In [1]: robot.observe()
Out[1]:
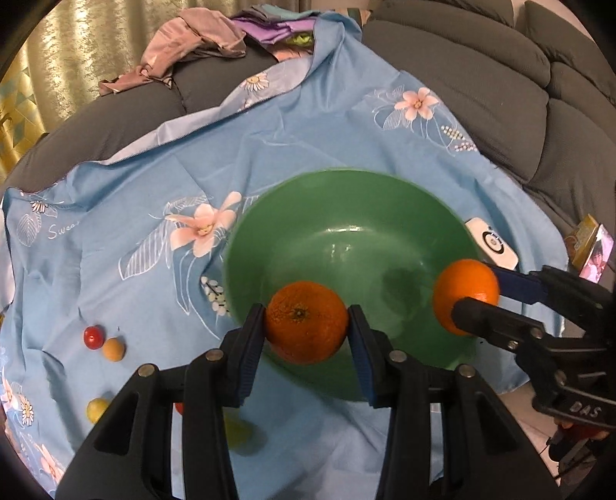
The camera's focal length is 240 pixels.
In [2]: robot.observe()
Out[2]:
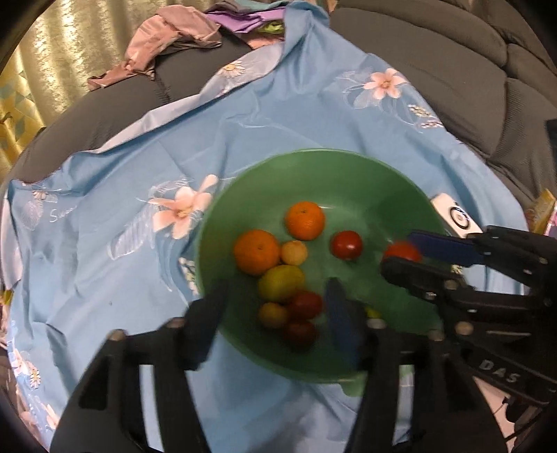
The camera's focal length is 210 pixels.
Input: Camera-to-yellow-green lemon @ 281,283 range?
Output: It's roughly 178 millimeters from the lens.
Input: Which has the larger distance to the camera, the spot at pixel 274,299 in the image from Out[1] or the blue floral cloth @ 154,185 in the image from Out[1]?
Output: The blue floral cloth @ 154,185 in the image from Out[1] is more distant.
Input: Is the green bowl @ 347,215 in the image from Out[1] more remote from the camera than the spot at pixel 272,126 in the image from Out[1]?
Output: no
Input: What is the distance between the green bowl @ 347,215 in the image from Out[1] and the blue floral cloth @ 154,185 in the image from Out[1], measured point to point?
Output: That's roughly 338 millimeters.
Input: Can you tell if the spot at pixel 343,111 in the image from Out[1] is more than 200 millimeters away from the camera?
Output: yes
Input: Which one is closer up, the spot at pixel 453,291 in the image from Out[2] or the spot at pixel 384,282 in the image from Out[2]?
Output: The spot at pixel 453,291 in the image from Out[2] is nearer.
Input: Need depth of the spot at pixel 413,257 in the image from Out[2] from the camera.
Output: Roughly 114 millimeters from the viewpoint.
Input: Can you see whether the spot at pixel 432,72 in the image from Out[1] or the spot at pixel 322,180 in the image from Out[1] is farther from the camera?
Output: The spot at pixel 432,72 in the image from Out[1] sits farther back.
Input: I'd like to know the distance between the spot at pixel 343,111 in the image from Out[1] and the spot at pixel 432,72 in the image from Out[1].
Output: Estimated: 302 millimeters.
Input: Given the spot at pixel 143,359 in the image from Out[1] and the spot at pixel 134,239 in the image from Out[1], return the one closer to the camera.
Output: The spot at pixel 143,359 in the image from Out[1] sits closer.
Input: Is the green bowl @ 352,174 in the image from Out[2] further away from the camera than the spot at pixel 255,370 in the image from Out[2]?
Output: yes
